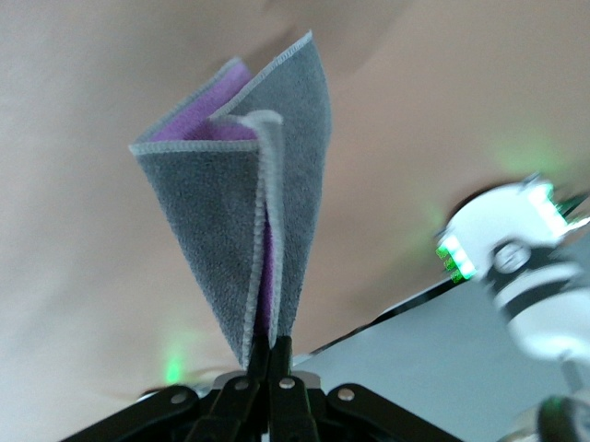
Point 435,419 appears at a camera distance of 85.1 centimeters.
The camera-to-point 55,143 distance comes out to 38.9 centimeters.
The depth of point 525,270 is 49.1 centimeters.
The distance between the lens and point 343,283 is 70.8 centimeters.
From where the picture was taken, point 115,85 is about 35.0 centimeters away.
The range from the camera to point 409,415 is 9.8 centimeters.
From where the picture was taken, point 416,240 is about 62.8 centimeters away.
